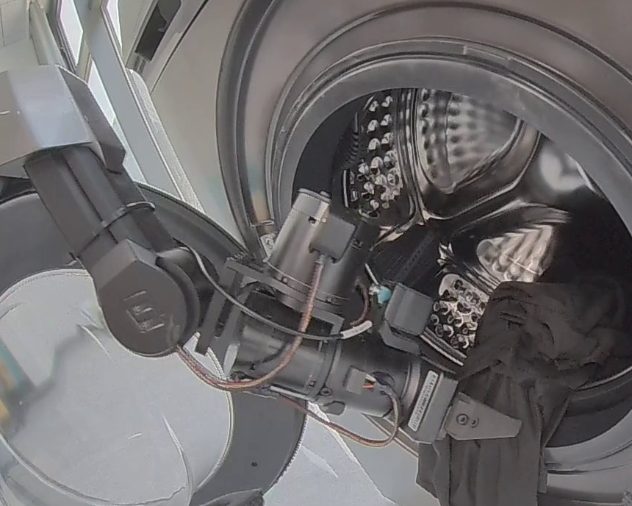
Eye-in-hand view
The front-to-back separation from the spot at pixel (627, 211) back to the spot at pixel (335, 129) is 14.8 cm.
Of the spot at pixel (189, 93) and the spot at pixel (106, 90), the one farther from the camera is the spot at pixel (106, 90).
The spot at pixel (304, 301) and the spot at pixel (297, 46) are 15.0 cm apart.
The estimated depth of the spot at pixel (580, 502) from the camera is 22.6 cm.
